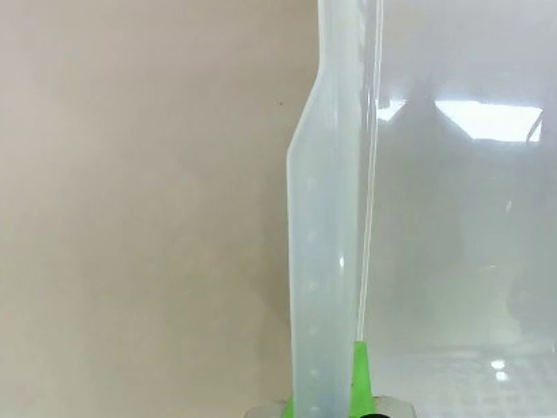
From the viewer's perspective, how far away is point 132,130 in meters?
0.189

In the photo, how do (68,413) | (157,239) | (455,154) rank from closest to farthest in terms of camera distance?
(455,154)
(157,239)
(68,413)

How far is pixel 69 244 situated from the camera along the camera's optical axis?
8.42 inches

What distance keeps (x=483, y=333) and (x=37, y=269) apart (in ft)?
0.694

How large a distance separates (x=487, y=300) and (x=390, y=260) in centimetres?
4.4

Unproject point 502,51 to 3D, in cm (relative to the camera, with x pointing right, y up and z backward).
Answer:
(7.7, 5.6, -15.2)

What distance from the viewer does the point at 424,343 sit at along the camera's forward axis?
0.634 ft

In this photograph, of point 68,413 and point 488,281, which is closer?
point 488,281

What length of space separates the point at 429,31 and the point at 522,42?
34mm

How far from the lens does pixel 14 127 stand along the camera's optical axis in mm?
201

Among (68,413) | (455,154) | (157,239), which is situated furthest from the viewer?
(68,413)

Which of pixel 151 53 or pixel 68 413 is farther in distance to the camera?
pixel 68 413

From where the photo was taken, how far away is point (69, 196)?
206 mm

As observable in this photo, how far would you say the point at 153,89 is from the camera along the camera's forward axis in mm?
183

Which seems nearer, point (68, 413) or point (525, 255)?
point (525, 255)

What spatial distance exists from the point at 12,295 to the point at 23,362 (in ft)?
0.148

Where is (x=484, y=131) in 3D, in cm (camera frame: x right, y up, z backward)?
(7.3, 2.9, -16.2)

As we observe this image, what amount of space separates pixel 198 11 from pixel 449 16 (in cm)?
8.9

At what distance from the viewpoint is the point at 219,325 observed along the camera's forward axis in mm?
211

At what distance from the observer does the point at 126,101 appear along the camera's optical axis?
0.186 metres

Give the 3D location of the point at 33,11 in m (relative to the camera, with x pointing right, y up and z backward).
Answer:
(-0.107, 0.086, -0.182)

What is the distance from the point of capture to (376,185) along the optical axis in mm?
186

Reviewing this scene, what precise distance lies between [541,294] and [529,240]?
27 millimetres
